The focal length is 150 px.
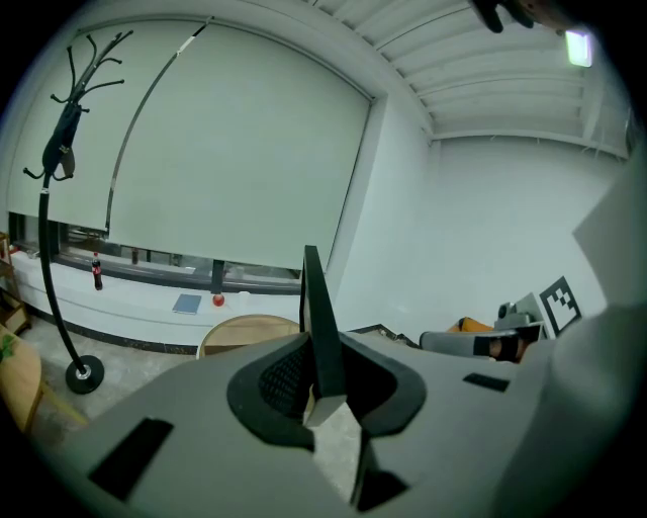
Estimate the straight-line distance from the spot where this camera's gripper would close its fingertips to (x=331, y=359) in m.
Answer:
0.029

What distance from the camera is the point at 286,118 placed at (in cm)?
85.1

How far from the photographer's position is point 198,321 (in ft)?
2.438

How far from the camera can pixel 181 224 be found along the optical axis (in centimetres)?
72.4

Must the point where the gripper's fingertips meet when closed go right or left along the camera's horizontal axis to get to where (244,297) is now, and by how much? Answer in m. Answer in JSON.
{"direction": "left", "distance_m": 0.537}

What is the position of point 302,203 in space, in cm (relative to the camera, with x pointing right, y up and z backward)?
(-14.9, 42.0, -110.5)

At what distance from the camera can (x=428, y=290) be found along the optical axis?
1551 mm

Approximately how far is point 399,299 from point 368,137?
1.865 meters

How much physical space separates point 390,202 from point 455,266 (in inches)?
39.36

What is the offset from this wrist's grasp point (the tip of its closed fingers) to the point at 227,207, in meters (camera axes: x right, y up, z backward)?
(-0.606, 0.381, -0.742)

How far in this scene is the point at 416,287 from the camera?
1.664 metres

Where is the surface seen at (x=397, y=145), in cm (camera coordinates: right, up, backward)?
(73.8, 112.5, -120.6)

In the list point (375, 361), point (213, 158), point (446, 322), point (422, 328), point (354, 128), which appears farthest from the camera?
point (422, 328)

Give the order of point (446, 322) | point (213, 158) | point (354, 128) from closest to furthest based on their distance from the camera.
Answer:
point (213, 158) → point (354, 128) → point (446, 322)

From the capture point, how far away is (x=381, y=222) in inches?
52.20

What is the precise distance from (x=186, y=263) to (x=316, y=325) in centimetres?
143.1

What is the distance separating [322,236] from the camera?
1271 mm

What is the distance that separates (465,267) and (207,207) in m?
2.297

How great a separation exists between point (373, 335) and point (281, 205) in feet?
5.725

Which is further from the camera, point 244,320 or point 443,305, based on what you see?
point 443,305

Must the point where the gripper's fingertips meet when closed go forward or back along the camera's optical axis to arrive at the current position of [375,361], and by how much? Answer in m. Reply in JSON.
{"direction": "back", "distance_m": 0.045}

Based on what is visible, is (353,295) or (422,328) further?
(422,328)

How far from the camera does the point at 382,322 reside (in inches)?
72.12

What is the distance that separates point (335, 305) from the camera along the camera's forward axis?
1292mm

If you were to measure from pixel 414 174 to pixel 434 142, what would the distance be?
30.61 inches

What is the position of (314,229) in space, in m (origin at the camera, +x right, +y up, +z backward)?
(-0.062, 0.246, -1.216)

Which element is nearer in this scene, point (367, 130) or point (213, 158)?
point (213, 158)
